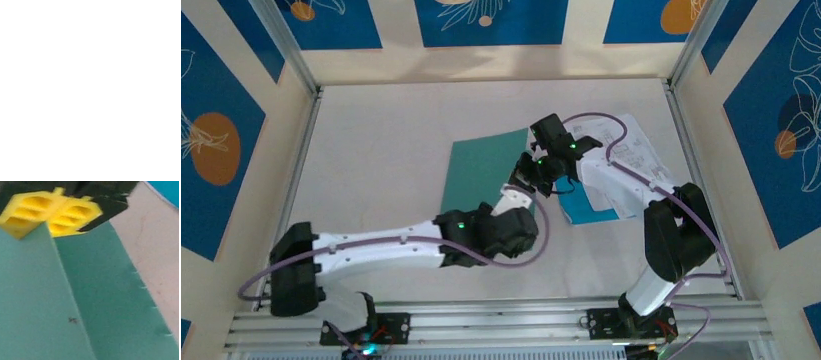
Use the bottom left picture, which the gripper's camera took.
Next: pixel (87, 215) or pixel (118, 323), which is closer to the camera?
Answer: pixel (87, 215)
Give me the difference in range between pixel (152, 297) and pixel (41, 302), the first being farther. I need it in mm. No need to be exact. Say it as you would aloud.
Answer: one hundred twenty-two millimetres
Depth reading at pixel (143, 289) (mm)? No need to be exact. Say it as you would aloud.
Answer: two hundred sixty-six millimetres
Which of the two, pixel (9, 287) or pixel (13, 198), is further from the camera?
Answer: pixel (9, 287)
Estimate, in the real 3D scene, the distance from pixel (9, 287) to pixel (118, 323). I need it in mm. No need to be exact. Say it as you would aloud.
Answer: one hundred twenty-five millimetres
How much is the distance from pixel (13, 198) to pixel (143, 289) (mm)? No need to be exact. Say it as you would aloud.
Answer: one hundred seventy-six millimetres
